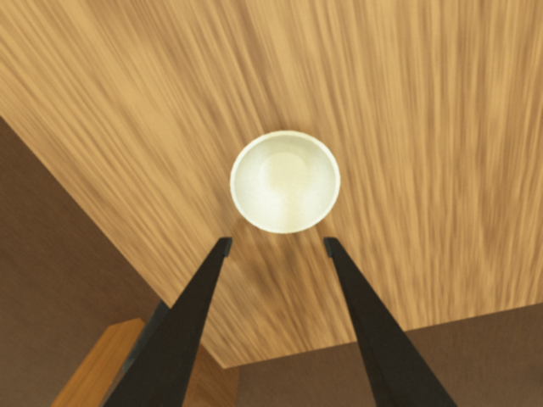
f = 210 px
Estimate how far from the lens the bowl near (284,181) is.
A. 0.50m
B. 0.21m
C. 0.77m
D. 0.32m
B
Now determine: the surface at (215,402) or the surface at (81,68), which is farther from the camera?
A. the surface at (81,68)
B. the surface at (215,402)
B
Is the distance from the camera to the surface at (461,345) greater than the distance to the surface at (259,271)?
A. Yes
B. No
A
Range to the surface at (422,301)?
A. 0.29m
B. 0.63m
A
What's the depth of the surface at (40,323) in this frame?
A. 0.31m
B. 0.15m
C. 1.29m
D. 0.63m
C
